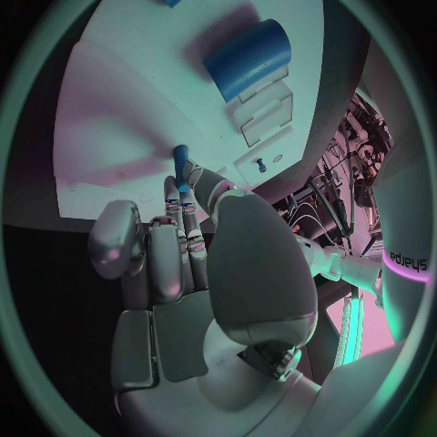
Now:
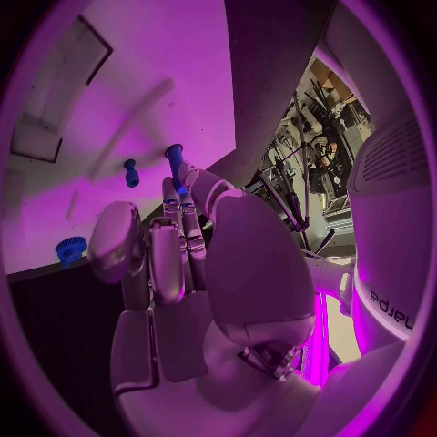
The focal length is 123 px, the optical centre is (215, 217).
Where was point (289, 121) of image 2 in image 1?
[337, 129]
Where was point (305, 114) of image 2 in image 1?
[350, 120]
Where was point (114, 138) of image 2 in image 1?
[260, 146]
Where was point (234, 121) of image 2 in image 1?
[306, 143]
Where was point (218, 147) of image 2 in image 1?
[294, 158]
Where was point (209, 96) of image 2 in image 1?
[300, 132]
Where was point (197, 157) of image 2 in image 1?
[283, 163]
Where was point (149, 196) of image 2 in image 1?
[250, 184]
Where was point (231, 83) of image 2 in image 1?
[310, 126]
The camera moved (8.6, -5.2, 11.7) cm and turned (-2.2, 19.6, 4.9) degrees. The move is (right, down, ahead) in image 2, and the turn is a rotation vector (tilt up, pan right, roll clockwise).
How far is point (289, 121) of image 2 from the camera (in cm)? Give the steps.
Same point in image 1: (337, 129)
Lens distortion: too large to triangulate
Estimated depth ≈ 188.8 cm
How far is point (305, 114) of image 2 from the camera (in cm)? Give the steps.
Same point in image 1: (350, 120)
Lens distortion: too large to triangulate
Estimated depth ≈ 150.6 cm
